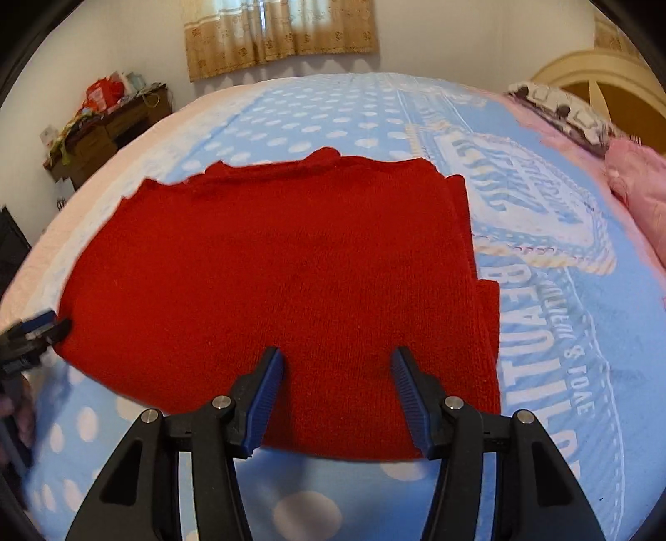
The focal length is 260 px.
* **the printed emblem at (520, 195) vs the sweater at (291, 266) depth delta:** 0.07 metres
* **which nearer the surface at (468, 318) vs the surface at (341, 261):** The surface at (468, 318)
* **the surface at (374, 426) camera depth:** 0.10 metres
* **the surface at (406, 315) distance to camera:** 0.12 metres
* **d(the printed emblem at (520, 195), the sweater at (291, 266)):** 0.26 metres
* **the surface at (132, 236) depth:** 0.20 metres
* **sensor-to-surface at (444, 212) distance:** 0.16 metres
